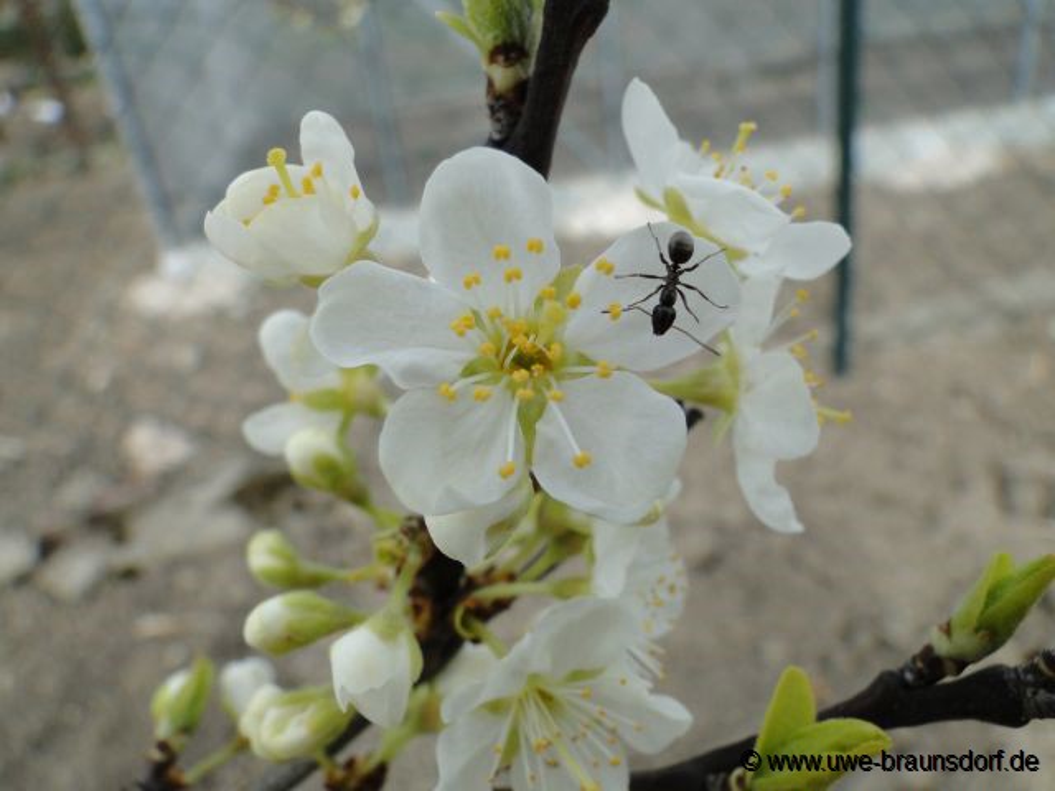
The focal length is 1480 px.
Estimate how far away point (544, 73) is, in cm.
10.1
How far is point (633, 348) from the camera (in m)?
0.102
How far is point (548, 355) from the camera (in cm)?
10.6
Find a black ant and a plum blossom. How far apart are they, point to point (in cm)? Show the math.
Black ant: pixel (673, 285), depth ≈ 9.9 cm
Plum blossom: pixel (516, 356), depth ≈ 10.7 cm
Offset in the image plane ≈ 1.1 cm
Depth offset = 10.7 - 9.9 = 0.8 cm
Distance = √(offset in the image plane² + depth offset²) = √(1.1² + 0.8²) = 1.4 cm
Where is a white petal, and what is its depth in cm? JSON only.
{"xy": [630, 290], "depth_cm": 10.1}
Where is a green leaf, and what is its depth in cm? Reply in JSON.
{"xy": [787, 711], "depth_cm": 10.0}
